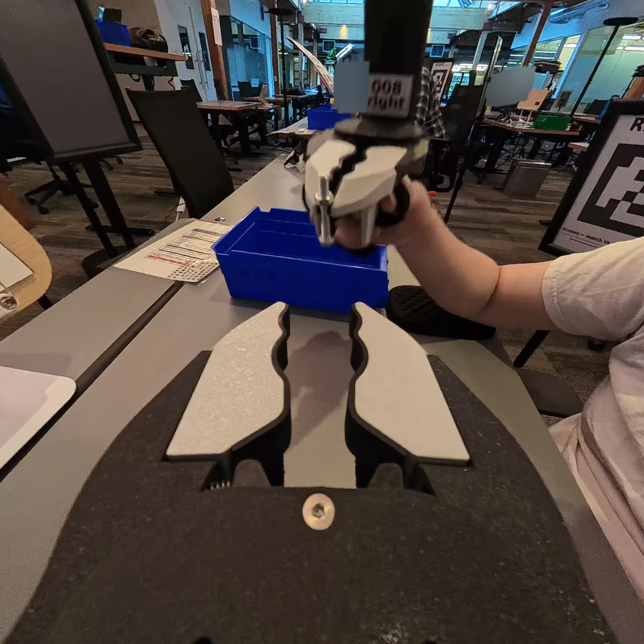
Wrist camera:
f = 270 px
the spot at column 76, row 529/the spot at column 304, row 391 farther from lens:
The spot at column 304, row 391.
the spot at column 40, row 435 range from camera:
29.8 cm.
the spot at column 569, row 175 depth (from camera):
457.0 cm.
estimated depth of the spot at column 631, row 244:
29.5 cm.
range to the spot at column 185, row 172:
106.3 cm.
